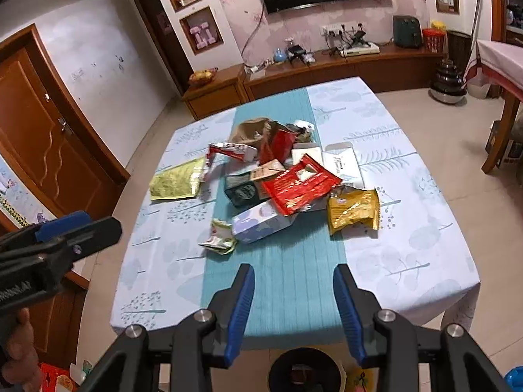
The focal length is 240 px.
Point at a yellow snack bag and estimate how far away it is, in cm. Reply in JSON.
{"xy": [350, 205], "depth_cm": 34.1}
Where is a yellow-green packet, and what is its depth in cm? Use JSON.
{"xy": [178, 182], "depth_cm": 50.2}
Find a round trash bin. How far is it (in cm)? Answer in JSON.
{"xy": [306, 380], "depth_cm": 68.8}
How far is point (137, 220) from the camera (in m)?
0.497
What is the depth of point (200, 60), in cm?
167.4
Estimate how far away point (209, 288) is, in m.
0.343
